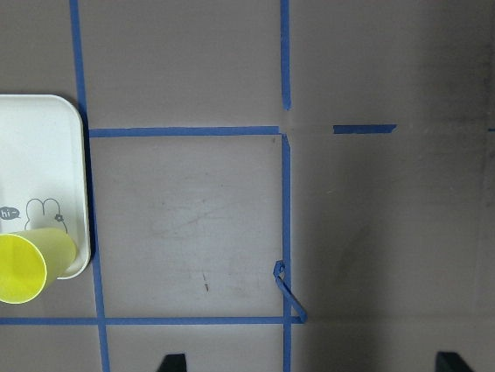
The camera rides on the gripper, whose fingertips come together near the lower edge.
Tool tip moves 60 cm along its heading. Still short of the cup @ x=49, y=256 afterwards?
No
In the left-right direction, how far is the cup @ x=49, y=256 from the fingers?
263 mm left
